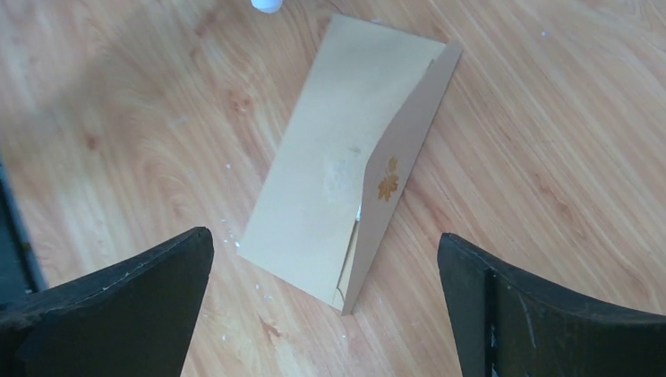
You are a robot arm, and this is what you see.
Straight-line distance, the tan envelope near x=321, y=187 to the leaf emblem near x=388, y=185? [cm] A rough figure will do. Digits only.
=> 6
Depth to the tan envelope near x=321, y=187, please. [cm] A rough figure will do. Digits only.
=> 31
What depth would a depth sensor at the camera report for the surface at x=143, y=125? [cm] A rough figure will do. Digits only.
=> 37
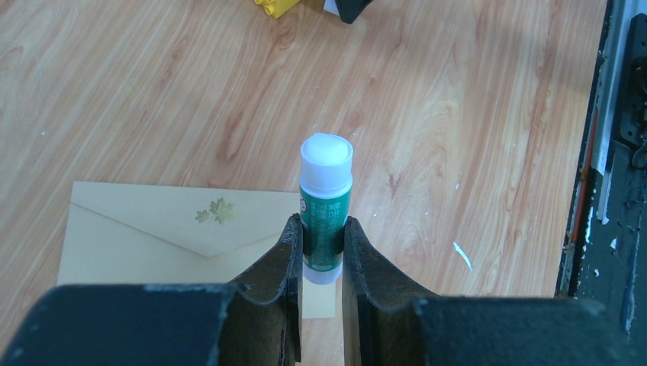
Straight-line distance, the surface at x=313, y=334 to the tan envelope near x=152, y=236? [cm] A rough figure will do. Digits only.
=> 16
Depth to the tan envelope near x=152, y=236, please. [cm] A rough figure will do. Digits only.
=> 27
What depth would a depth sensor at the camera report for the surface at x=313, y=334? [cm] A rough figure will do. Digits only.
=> 28
